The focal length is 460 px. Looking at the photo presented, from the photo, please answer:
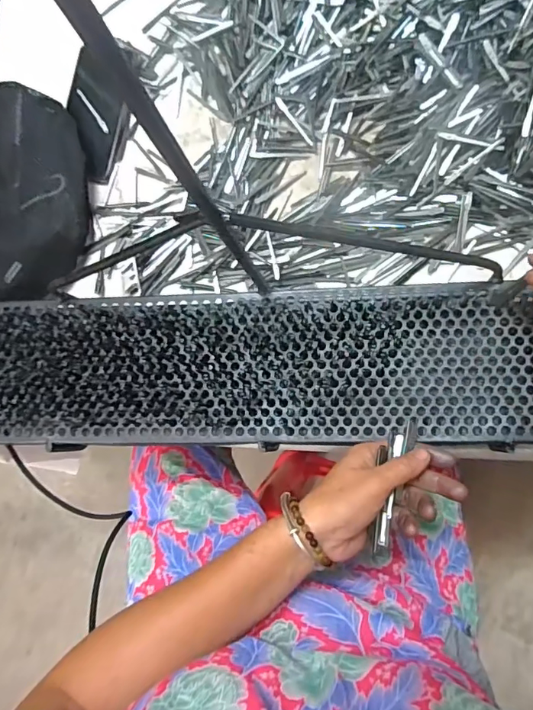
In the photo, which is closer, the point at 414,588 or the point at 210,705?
the point at 210,705

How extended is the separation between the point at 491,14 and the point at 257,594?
1.934 feet

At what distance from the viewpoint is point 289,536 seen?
336 millimetres

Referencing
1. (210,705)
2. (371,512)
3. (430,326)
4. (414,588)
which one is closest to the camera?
(210,705)

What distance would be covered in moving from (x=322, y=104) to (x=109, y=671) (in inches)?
22.65

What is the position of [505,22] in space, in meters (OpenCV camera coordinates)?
(0.243, -0.337, 0.455)

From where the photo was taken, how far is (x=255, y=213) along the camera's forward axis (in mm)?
536

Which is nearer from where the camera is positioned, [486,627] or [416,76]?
[416,76]

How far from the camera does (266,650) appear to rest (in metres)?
0.32

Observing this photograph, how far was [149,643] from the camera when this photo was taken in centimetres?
33.5

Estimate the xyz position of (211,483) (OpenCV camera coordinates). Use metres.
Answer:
(-0.066, 0.162, 0.584)

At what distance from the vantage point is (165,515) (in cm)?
55.1

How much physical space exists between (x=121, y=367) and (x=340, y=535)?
0.856 feet

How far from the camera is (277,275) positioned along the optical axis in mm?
503

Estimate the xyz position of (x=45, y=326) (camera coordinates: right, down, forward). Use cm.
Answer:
(-21.8, -2.8, 48.7)

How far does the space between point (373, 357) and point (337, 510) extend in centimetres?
14.8

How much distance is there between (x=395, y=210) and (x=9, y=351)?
16.60 inches

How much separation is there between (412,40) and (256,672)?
23.51 inches

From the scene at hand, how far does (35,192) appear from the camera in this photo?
1.821ft

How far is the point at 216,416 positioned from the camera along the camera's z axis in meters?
0.44

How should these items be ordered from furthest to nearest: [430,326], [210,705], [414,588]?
1. [414,588]
2. [430,326]
3. [210,705]

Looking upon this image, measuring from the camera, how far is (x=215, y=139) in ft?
1.85

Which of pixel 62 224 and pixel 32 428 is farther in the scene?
pixel 62 224
